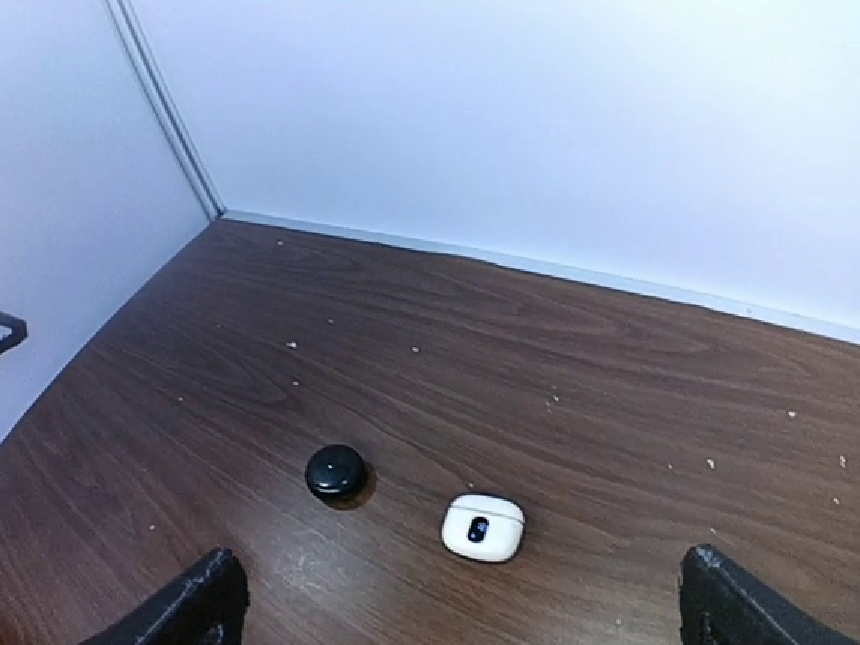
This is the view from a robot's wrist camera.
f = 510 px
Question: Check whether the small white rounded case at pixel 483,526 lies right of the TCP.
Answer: yes

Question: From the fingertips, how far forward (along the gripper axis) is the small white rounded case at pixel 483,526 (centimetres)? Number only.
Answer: 17

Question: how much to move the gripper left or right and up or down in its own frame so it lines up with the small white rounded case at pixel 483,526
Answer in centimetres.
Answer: right 2, down 17

